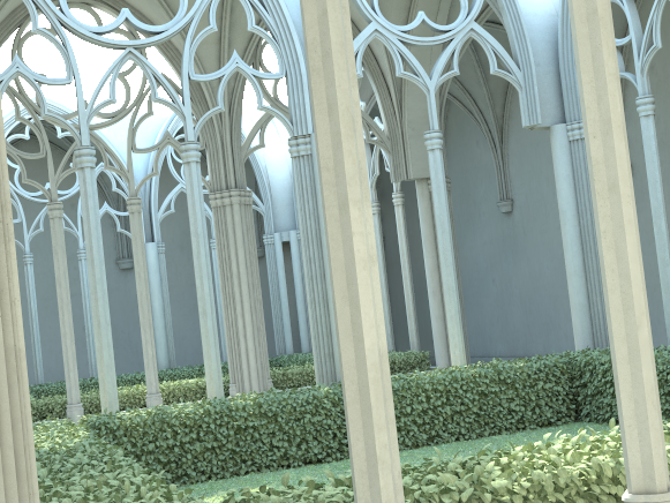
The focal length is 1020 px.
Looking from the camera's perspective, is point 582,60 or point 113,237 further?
point 113,237

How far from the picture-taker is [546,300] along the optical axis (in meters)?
23.4

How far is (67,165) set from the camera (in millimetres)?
29092

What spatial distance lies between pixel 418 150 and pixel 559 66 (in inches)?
177

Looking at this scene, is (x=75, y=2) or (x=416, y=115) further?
(x=416, y=115)

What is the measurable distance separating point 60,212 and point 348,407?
43.5 ft

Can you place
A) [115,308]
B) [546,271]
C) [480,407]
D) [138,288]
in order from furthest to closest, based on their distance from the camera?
1. [115,308]
2. [546,271]
3. [138,288]
4. [480,407]

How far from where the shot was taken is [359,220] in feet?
13.4

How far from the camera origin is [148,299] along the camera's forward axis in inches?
664

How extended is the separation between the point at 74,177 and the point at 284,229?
670 cm

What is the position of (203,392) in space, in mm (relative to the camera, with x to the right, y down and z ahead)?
(-2256, 2424, 17470)

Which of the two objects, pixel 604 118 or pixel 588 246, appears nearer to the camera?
pixel 604 118

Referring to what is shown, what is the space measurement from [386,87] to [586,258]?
5939mm

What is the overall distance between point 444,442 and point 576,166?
178 inches

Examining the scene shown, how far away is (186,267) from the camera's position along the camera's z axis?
2996 centimetres

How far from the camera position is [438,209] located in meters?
13.7

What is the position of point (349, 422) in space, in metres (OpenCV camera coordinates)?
(0.06, 0.69, 4.08)

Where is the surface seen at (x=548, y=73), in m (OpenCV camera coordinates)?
(3.01, -2.51, 14.53)

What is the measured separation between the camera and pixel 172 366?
2530cm

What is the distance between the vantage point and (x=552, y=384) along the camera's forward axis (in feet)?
41.9

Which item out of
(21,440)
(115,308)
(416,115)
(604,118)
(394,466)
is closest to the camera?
(21,440)

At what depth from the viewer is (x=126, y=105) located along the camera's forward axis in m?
17.1

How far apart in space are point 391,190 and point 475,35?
17.0 m
